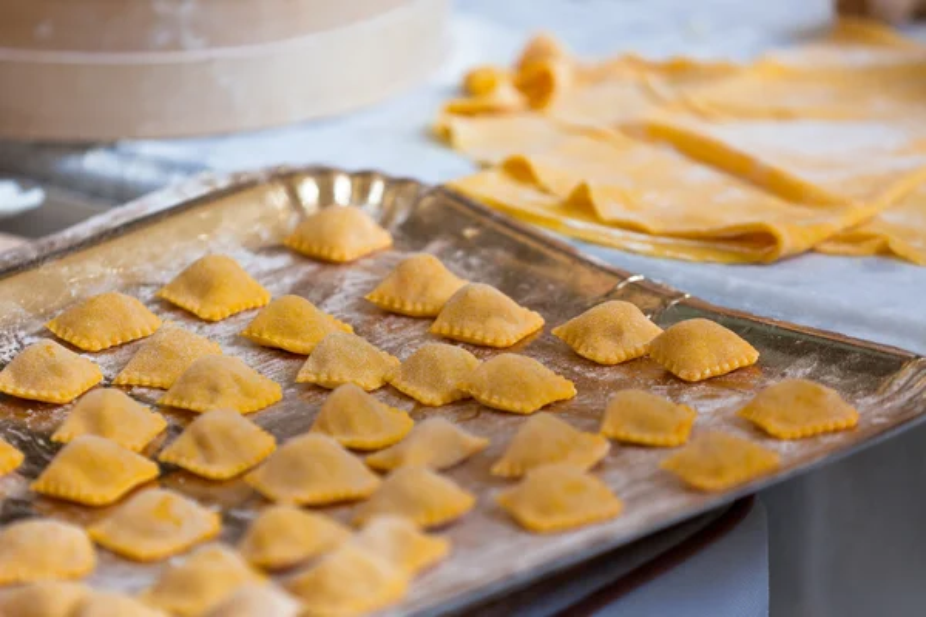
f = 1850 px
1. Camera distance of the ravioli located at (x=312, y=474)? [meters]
0.637 meters
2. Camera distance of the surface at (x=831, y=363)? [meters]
0.721 meters
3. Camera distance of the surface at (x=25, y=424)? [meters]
0.702 meters
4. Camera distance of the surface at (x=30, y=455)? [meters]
0.680 meters
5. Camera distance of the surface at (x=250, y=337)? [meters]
0.770 meters
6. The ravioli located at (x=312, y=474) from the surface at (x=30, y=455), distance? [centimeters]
11.5 centimeters
